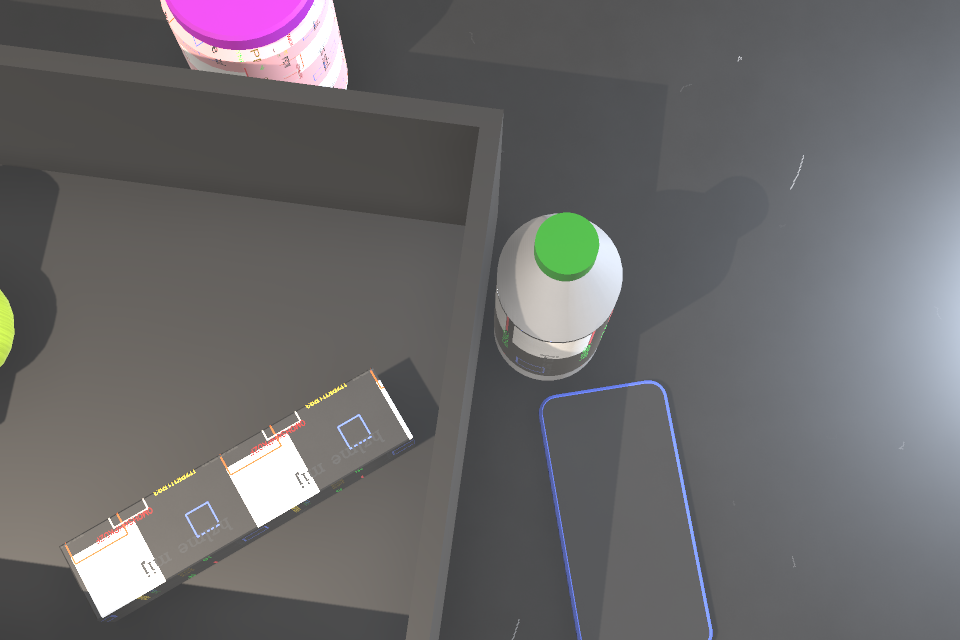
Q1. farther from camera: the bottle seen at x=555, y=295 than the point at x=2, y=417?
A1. no

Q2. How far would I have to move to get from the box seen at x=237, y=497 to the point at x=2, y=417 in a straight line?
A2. roughly 15.7 centimeters

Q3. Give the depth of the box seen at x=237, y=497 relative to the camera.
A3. roughly 76.3 centimeters

